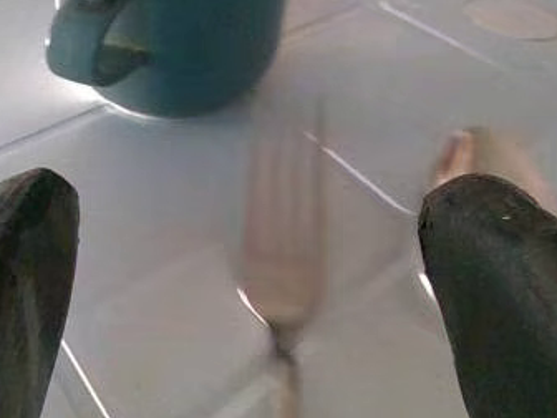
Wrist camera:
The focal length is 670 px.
Between the silver metal fork located at (282, 252) and the spot located at (484, 161), which is nearer the lens?
Answer: The silver metal fork
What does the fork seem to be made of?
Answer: The fork seems to be made of metal.
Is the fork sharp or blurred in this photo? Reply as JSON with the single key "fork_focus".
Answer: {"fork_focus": "blurred"}
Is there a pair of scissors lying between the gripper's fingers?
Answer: No, there are no scissors between the gripper's fingers.
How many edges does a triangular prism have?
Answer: A triangular prism has nine edges.
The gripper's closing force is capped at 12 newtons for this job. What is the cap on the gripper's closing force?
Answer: The closing force is capped at 12 newtons.
